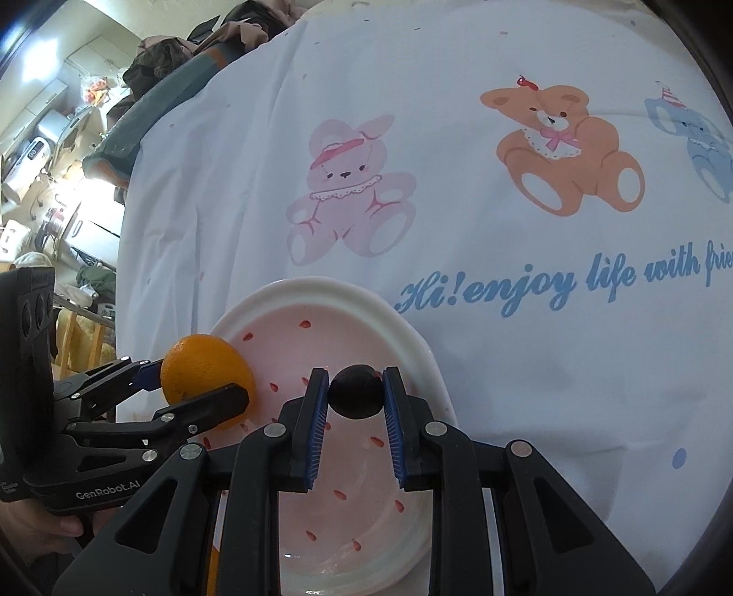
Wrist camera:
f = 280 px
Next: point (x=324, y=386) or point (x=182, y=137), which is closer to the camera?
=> Point (x=324, y=386).
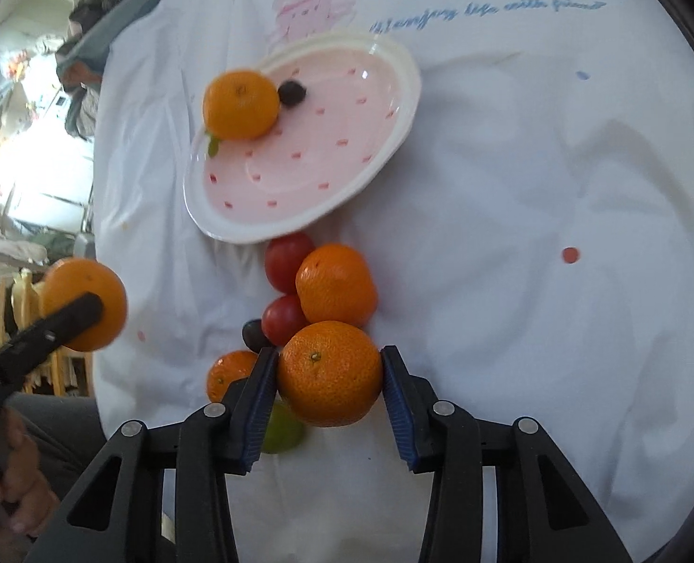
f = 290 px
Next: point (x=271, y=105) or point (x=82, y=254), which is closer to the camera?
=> Point (x=271, y=105).
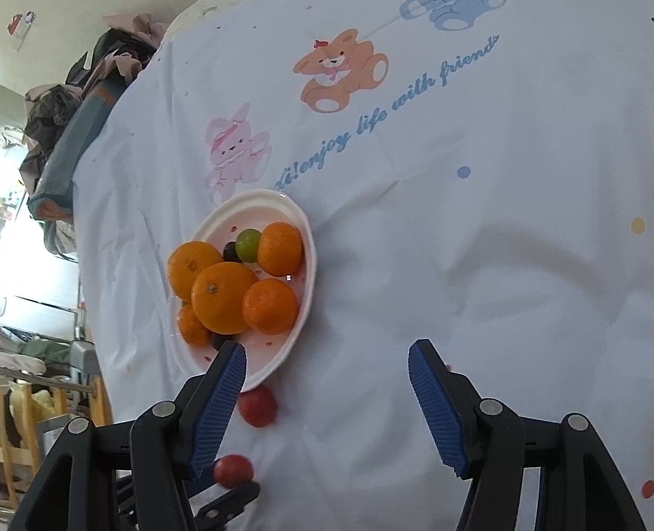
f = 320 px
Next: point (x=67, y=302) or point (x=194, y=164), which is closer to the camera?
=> Point (x=194, y=164).
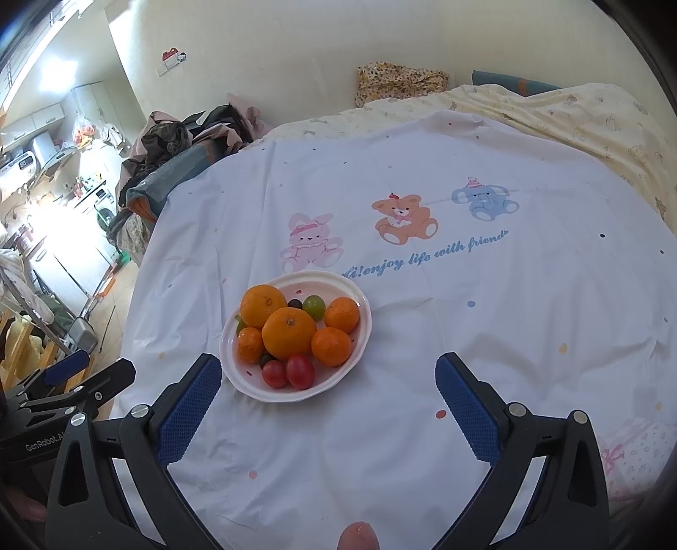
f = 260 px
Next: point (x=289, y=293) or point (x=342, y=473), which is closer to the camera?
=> Point (x=342, y=473).
